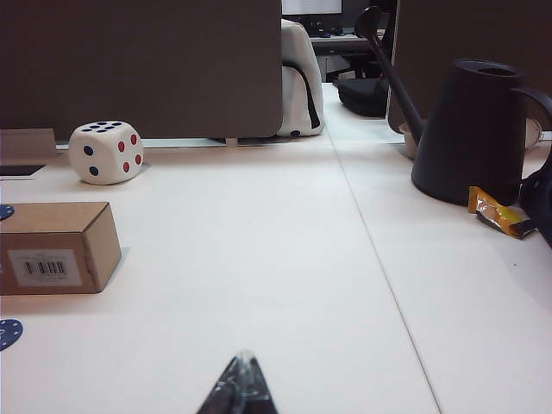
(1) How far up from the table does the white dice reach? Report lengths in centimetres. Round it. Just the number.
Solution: 8
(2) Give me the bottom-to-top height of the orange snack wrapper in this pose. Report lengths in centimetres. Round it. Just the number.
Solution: 2
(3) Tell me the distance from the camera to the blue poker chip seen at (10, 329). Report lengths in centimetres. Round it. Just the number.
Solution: 33
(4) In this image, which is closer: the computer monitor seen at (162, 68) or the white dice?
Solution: white dice
